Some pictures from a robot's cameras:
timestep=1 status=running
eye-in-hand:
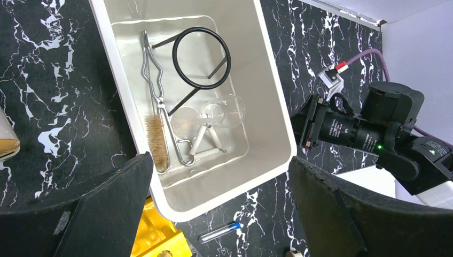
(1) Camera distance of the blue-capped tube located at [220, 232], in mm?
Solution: 439 millimeters
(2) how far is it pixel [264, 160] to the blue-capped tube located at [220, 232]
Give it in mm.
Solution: 177 millimeters
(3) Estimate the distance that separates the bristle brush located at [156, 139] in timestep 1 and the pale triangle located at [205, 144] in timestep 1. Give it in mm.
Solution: 94 millimeters
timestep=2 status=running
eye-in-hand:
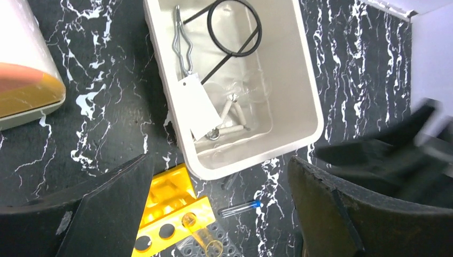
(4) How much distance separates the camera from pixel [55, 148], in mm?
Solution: 328 millimeters
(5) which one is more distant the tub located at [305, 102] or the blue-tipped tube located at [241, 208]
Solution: the blue-tipped tube
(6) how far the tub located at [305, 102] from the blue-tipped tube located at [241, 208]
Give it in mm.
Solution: 229 millimeters
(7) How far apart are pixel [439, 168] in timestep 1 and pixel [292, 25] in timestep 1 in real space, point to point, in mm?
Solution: 406 millimeters
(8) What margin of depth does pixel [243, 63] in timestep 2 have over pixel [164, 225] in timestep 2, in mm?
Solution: 149 millimeters
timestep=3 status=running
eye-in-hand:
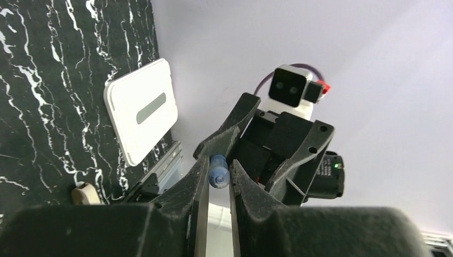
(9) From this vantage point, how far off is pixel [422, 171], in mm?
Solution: 681 millimeters
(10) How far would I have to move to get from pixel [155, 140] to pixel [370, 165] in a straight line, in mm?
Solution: 659 millimeters
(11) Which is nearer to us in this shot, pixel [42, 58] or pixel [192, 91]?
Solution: pixel [42, 58]
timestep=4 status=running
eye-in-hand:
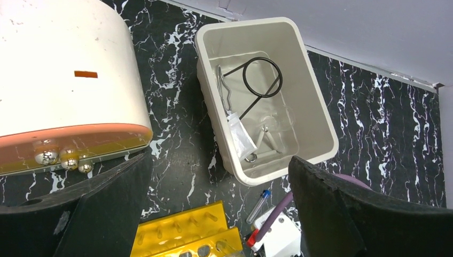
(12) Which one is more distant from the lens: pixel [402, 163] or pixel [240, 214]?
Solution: pixel [402, 163]
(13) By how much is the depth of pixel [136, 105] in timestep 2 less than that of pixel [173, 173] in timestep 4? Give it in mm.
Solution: 108 millimeters
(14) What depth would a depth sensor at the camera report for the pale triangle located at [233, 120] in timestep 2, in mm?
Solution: 442 millimeters
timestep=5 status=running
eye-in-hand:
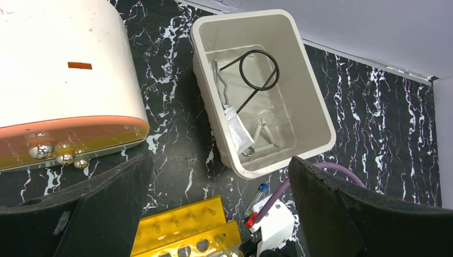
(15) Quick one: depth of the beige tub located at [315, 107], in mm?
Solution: 452 millimeters
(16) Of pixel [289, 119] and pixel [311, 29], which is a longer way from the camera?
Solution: pixel [311, 29]
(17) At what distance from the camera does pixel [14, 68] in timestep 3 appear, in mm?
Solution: 318 millimeters
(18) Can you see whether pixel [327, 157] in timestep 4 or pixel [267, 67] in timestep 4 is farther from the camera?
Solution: pixel [267, 67] in timestep 4
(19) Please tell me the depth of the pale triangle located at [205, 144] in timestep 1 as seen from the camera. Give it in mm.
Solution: 433 millimeters
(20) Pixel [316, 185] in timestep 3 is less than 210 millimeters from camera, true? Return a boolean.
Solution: false
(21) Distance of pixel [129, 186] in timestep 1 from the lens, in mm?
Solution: 115 millimeters
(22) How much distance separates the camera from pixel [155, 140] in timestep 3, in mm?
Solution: 670 millimeters
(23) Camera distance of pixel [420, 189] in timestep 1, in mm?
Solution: 325 millimeters
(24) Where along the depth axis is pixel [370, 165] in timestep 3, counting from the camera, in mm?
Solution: 710 millimeters
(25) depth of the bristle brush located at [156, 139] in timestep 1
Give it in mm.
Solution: 380 millimeters
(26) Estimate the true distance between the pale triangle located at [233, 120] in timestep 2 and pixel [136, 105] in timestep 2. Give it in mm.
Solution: 176 millimeters
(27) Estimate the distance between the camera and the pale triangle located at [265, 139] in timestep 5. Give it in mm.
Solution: 547 millimeters
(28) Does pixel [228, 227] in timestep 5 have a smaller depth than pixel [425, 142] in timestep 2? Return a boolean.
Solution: false
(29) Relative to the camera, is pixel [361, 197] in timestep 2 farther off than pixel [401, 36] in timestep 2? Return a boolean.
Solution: false
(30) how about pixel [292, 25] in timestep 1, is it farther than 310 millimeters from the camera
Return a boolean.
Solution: true
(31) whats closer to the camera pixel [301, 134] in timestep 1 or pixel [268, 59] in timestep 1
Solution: pixel [268, 59] in timestep 1
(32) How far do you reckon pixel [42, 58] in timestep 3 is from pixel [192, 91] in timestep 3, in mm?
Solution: 445 millimeters
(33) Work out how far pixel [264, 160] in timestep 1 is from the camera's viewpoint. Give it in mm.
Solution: 369 millimeters
